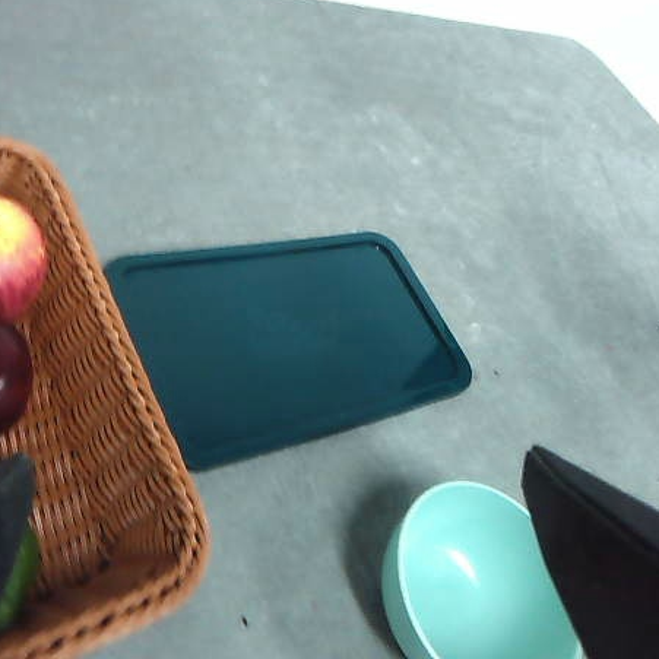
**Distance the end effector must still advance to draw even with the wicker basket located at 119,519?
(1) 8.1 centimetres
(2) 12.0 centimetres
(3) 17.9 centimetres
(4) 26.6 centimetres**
3

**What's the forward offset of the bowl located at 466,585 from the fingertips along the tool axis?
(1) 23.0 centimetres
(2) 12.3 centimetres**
1

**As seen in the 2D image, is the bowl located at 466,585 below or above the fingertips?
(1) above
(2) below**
2

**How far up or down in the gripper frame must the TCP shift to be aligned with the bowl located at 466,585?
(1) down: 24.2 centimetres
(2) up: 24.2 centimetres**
1

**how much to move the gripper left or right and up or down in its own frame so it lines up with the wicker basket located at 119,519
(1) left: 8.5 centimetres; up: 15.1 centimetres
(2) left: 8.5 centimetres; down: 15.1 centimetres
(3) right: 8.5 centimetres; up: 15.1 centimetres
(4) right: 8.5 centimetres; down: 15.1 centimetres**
2

